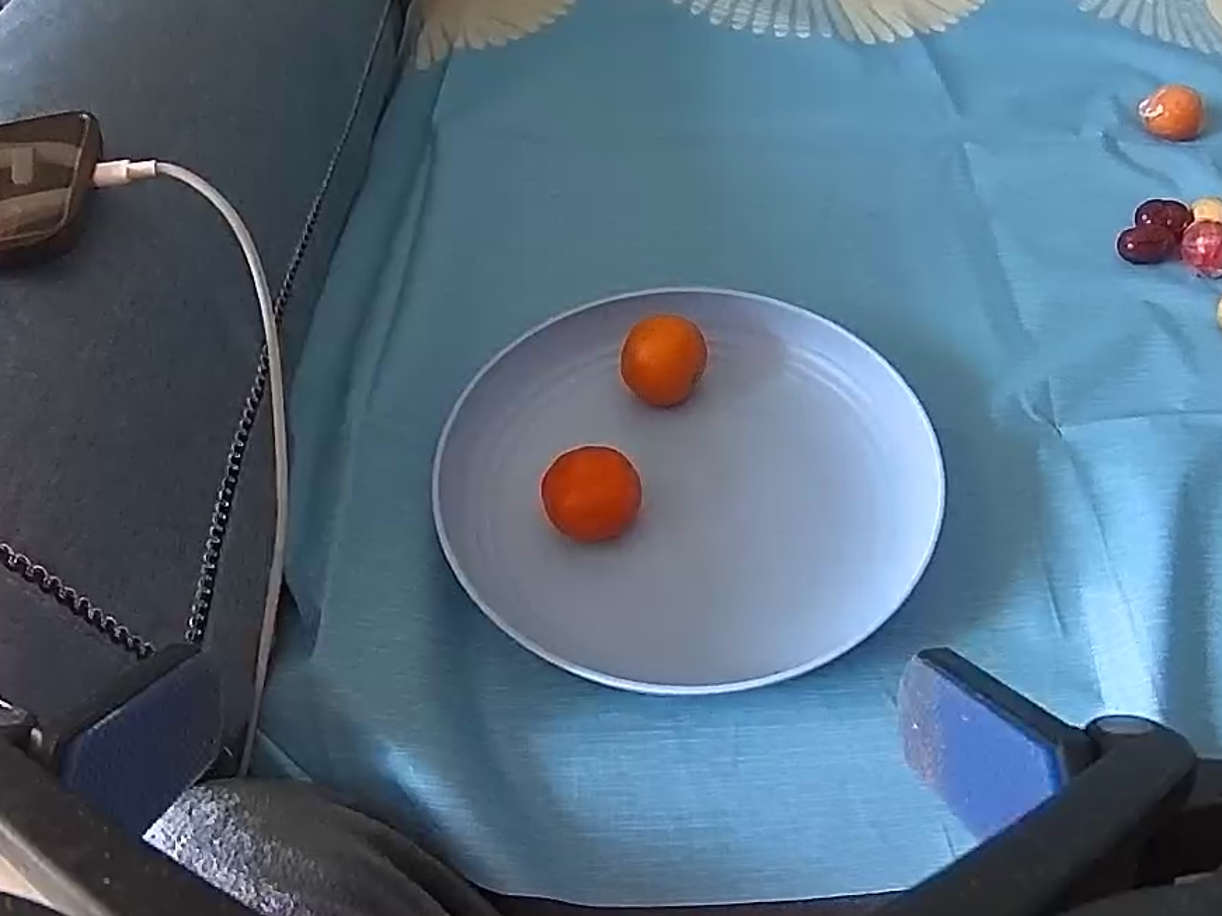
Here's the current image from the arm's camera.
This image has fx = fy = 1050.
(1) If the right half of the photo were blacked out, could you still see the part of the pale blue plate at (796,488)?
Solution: no
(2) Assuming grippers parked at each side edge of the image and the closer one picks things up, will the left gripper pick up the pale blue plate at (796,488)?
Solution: no
